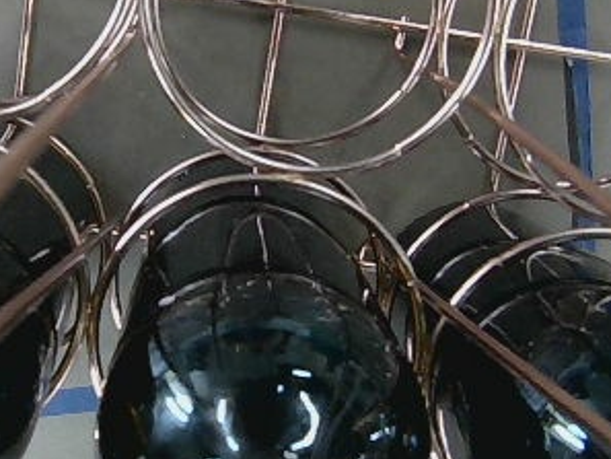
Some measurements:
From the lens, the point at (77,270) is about 10.2 inches away.
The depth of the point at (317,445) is 6.8 inches.
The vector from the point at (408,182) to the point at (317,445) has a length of 7.7 inches.
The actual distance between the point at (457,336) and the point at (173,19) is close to 6.4 inches.
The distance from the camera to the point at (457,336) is 9.5 inches.
